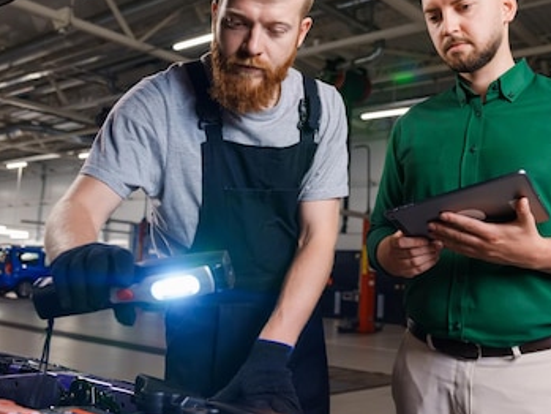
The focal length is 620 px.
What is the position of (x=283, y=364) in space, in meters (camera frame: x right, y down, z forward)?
(0.02, 0.30, 1.20)

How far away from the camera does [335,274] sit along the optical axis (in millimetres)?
13684

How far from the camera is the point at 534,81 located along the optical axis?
141 cm

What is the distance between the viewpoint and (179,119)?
137cm

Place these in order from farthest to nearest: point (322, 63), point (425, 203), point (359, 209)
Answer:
point (359, 209) > point (322, 63) > point (425, 203)

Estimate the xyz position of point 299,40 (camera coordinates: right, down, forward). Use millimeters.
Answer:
(52, -363, 1346)

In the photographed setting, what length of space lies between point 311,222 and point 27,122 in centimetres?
1696

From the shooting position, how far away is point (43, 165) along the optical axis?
78.0 ft

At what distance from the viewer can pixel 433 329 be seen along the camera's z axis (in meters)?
1.35

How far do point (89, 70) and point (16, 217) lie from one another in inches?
564

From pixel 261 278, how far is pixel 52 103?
15.5 m

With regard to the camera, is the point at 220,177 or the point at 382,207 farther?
the point at 382,207

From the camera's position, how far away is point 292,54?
4.39ft

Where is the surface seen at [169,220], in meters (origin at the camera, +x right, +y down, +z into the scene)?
(-0.23, 0.03, 1.37)

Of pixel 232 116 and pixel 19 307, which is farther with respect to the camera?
pixel 19 307

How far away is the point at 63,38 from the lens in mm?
10313

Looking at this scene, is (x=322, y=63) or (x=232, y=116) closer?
(x=232, y=116)

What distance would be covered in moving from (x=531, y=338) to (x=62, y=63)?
12.0 metres

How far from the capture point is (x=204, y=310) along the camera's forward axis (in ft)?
4.42

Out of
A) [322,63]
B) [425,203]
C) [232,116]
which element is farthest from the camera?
[322,63]

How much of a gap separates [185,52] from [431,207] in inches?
390

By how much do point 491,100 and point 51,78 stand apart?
43.3ft

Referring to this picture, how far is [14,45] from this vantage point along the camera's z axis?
1114 centimetres
